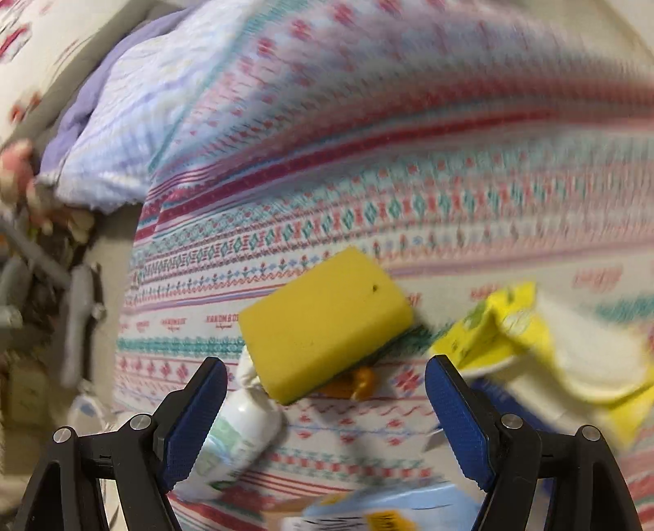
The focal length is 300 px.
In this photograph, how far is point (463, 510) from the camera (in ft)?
0.345

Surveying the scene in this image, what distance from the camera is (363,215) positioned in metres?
0.223

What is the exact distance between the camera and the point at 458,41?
132 mm

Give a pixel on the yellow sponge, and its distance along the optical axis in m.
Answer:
[322,322], 0.159 m

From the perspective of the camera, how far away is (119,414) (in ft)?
0.944

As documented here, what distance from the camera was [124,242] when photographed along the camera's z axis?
1.087 metres

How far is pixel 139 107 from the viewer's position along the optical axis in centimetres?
37.7

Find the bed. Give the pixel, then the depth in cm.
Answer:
(449, 196), 19.8 cm

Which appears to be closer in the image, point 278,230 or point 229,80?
point 229,80

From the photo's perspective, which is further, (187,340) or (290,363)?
(187,340)

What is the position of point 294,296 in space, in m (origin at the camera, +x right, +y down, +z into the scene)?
(-0.020, 0.011, 0.175)

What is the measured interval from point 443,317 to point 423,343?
0.065ft

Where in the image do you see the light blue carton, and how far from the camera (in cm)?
(392, 505), 11.9 cm

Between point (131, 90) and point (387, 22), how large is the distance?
2.173 feet

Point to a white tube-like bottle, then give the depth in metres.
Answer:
[237,440], 0.179 metres

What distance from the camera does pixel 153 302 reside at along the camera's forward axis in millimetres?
312

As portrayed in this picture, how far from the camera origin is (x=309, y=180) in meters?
0.257

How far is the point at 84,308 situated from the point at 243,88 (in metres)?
1.213

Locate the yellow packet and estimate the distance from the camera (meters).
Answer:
(502,326), 0.112 meters

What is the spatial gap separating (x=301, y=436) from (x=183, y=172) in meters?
0.270

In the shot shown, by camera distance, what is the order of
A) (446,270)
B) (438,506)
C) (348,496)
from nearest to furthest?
(438,506) → (348,496) → (446,270)

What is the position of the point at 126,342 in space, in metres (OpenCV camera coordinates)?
(-0.259, 0.084, 0.322)

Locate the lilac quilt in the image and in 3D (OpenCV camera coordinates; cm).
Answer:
(135, 130), at (-32.9, -24.8, 40.0)
